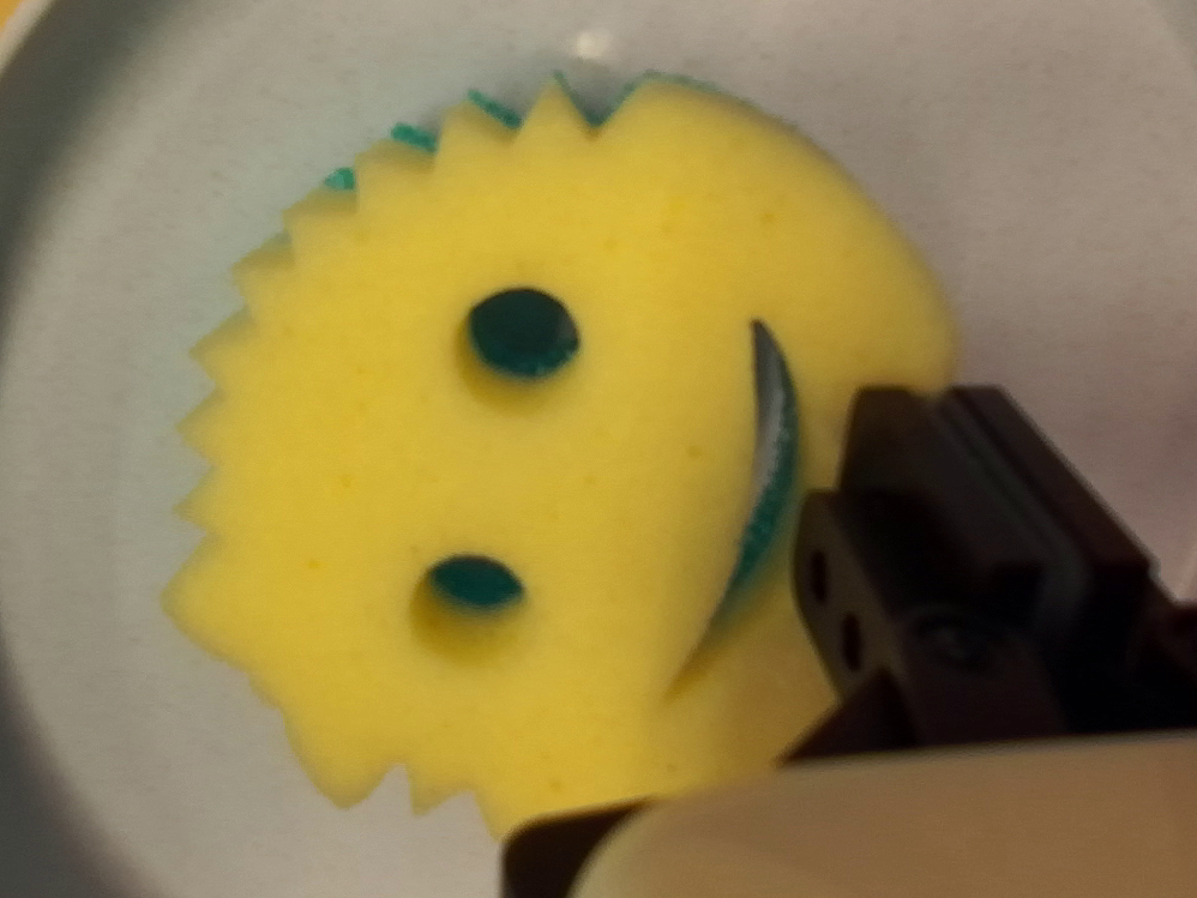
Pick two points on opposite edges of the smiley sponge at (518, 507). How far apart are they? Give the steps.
Real size: about 9.9 cm
Edge pixels: (412, 799), (674, 82)
Apparent size = sqrt((674 - 412)^2 + (799 - 82)^2) = 763 px
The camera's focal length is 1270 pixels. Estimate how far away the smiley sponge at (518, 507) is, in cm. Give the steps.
Distance = focal length * real size / apparent size = 1270 * 9.9 / 763 = 16.5 cm
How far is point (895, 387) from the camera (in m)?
0.16
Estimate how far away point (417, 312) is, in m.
0.16
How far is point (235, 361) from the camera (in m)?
0.16
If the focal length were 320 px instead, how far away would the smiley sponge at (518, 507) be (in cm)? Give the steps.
Distance = focal length * real size / apparent size = 320 * 9.9 / 763 = 4.2 cm
